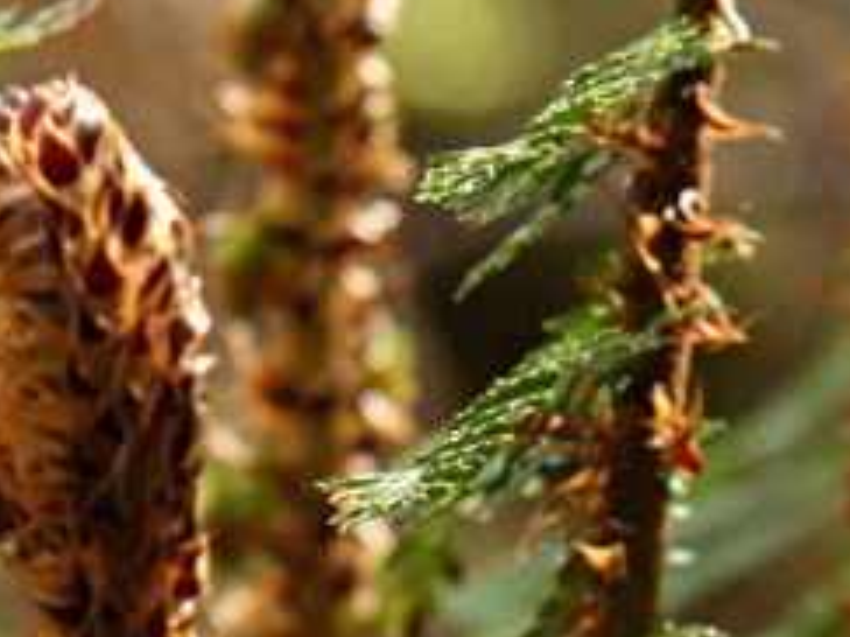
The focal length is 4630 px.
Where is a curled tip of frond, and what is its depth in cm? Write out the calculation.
Pixel: (61, 330)
Endpoints: (33, 92), (89, 631)
Span in the image = sqrt((89 - 33)^2 + (631 - 92)^2) = 542 px
True span ≈ 5.8 cm
Distance from the camera = focal length * true span / span in the image = 4630 * 5.8 / 542 = 49.5 cm
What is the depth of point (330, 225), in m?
0.723
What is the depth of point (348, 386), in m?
0.741
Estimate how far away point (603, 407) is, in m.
0.581
